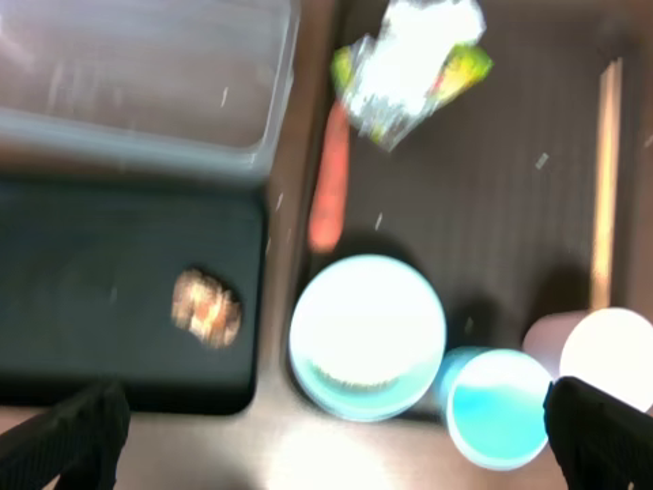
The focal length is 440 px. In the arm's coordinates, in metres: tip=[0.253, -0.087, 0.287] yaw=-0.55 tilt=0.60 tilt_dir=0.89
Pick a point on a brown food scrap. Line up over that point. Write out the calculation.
Brown food scrap: pixel (206, 308)
Spot straight below the gripper: (307, 331)
Gap right in the image ~ -0.083 m
Gap up in the image ~ 0.017 m
Image right, in the arm's axes = (cos(yaw), sin(yaw)) = (cos(-0.55), sin(-0.55)) = (0.853, -0.523)
Image up, in the arm's axes = (-sin(yaw), cos(yaw)) = (0.523, 0.853)
Move = gap right * image right + gap up * image up = -0.083 * (0.853, -0.523) + 0.017 * (0.523, 0.853) = (-0.062, 0.058) m
New position = tip + move = (0.253, -0.087) + (-0.062, 0.058) = (0.191, -0.029) m
Distance to move = sqrt((-0.062)**2 + 0.058**2) = 0.085 m
Already lined up (within 0.02 m)? 0.085 >= 0.02, so no
